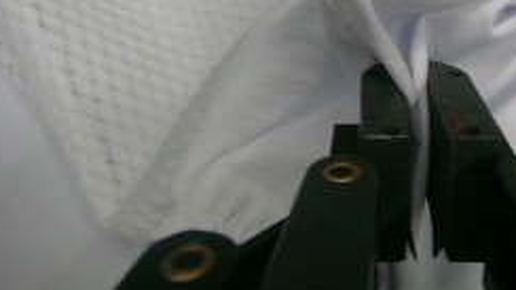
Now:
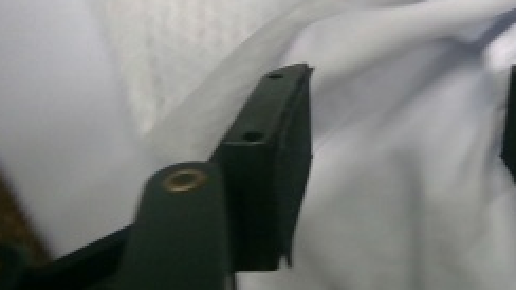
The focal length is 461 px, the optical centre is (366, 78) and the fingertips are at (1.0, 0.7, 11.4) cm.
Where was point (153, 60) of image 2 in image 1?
[99, 139]
